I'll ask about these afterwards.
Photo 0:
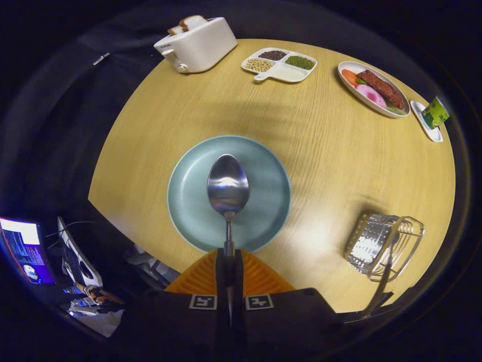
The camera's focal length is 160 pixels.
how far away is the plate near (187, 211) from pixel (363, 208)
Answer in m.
around 0.303 m

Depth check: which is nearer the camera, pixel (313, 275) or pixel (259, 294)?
pixel (259, 294)

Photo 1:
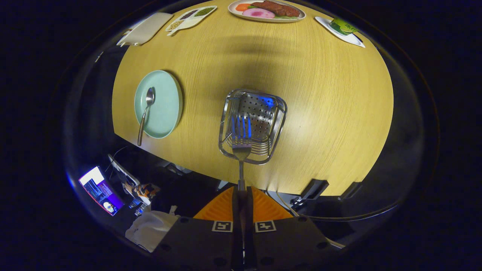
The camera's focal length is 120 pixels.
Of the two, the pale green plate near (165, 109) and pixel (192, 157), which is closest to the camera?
the pale green plate near (165, 109)

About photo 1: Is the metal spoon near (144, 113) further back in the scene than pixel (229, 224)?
yep

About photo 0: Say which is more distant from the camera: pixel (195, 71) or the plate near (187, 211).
pixel (195, 71)

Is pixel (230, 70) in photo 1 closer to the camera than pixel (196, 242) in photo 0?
yep

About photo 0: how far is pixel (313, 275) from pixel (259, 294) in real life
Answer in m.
around 0.207 m

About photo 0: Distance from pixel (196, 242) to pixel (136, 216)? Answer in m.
around 0.168 m

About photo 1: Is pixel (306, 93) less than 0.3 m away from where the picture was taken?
yep

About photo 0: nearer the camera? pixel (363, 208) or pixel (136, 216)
pixel (363, 208)

